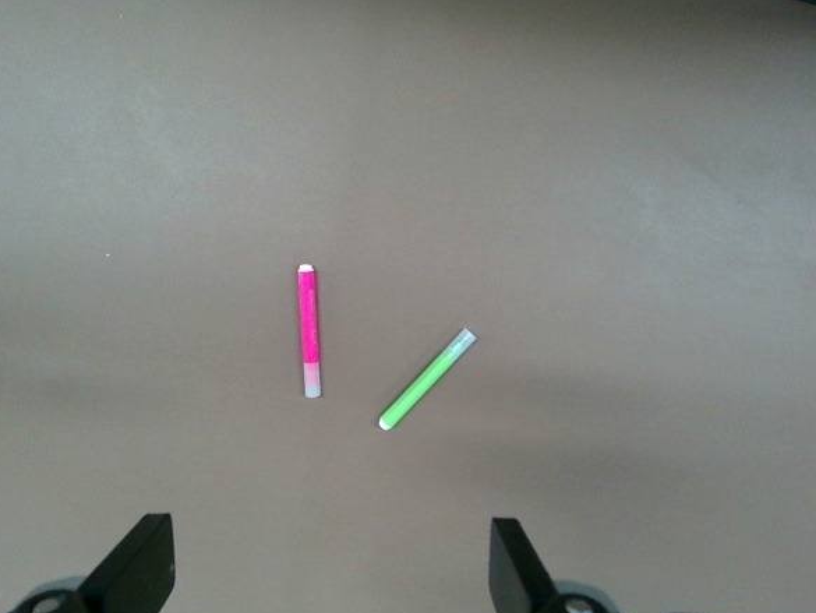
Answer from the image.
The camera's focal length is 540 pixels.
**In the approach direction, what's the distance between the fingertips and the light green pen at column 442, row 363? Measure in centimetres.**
37.9 centimetres.

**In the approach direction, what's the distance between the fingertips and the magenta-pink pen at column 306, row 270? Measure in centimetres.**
37.1 centimetres.

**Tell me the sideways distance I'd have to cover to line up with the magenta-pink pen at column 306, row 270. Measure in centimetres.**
Left 5.0 centimetres.

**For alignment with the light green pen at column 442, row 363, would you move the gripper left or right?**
Right.

